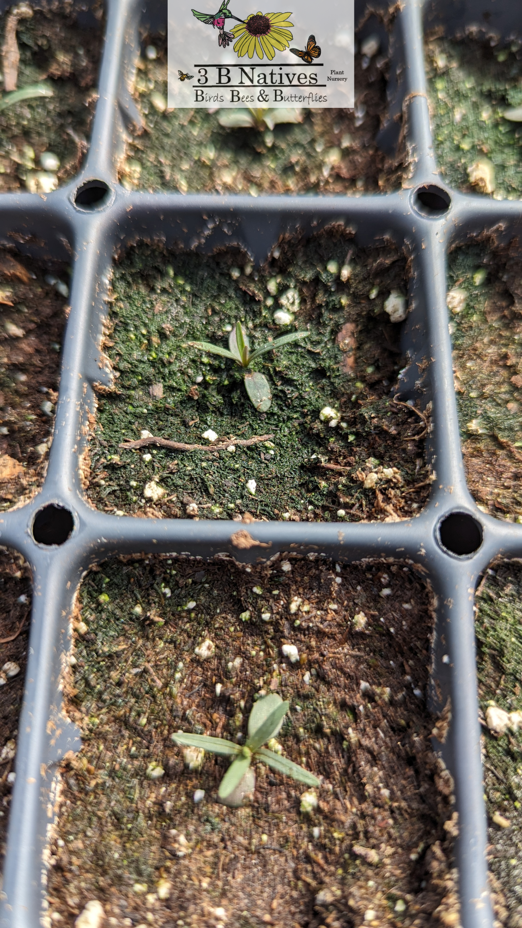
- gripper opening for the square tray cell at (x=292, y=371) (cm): 5
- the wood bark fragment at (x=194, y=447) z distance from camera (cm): 9
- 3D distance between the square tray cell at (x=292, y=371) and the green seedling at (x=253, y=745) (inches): 2
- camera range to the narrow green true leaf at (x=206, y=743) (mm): 71
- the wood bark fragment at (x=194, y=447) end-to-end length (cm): 2
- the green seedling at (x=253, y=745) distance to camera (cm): 7
